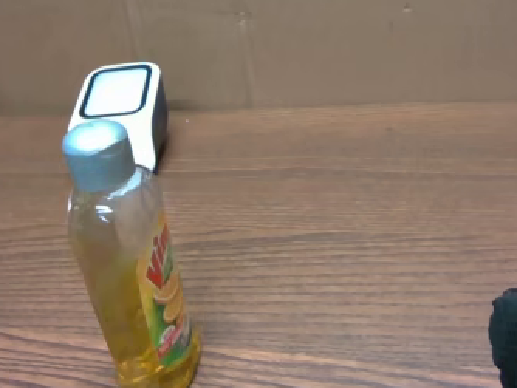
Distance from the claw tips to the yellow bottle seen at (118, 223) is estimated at 0.157 m.
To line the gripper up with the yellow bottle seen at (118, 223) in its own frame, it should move 0.065 m left and 0.069 m down.
